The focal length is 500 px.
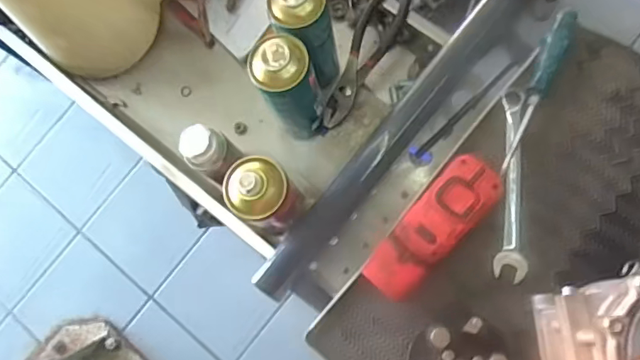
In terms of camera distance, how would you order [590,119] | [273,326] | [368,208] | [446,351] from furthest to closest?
[273,326]
[368,208]
[590,119]
[446,351]

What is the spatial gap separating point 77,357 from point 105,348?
71 millimetres

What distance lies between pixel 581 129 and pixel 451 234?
17.8 centimetres

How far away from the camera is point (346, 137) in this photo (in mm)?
619

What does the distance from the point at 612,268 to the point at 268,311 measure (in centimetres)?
97.5

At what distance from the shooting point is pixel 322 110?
2.027 feet

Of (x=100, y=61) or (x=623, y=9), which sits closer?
(x=100, y=61)

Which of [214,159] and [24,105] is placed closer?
[214,159]

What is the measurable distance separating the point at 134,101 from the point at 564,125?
547 mm

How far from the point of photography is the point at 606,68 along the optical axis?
0.520m

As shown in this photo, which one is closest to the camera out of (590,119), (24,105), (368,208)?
(590,119)

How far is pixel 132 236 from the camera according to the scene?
4.477ft

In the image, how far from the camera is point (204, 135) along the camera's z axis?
0.536 m

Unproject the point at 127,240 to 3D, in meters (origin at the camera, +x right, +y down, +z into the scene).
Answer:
(-0.525, 0.168, 1.369)

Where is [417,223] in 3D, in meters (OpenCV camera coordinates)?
(0.097, 0.044, 0.497)

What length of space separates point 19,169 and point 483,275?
149.3cm

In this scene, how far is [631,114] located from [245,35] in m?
0.469

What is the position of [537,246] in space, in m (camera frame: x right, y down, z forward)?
(0.221, 0.068, 0.508)

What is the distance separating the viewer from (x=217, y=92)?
27.33 inches

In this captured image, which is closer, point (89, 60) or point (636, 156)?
point (636, 156)

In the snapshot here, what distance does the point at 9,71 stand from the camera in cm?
149.7

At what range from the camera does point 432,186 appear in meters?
0.510

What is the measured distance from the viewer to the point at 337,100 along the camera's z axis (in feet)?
2.037
